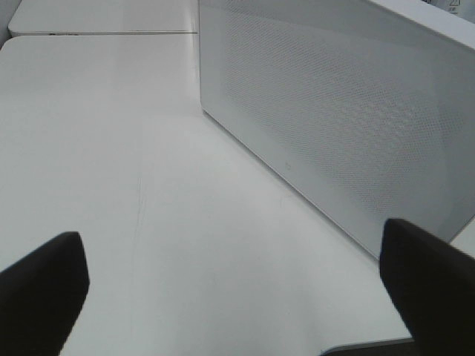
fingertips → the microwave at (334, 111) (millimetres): 249
